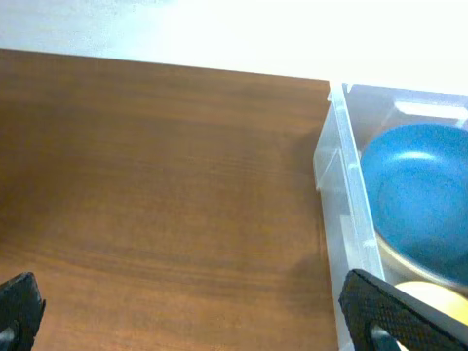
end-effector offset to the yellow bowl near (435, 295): right by 0.227 m, then down by 0.158 m, then forward by 0.145 m
